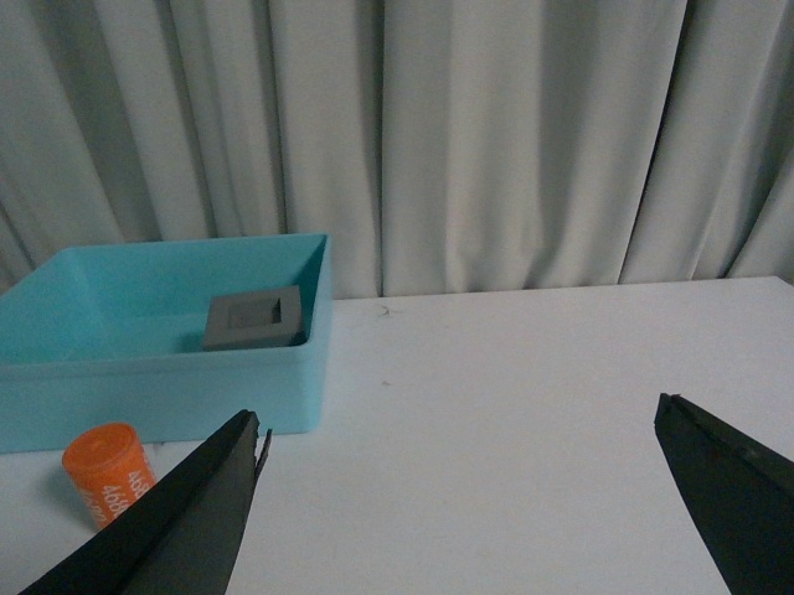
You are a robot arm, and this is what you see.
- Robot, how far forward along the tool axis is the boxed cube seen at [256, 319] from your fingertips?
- 32.4 cm.
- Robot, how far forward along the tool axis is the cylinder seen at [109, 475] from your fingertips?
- 14.7 cm.
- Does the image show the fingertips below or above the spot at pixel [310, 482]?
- Above.
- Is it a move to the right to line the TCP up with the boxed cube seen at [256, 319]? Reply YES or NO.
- NO.
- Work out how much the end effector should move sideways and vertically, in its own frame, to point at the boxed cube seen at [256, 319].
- Left: 14.4 cm; down: 17.9 cm.
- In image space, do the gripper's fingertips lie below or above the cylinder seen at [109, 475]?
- Above.
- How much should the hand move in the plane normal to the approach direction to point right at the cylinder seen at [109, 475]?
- Left: 19.9 cm; down: 19.2 cm.
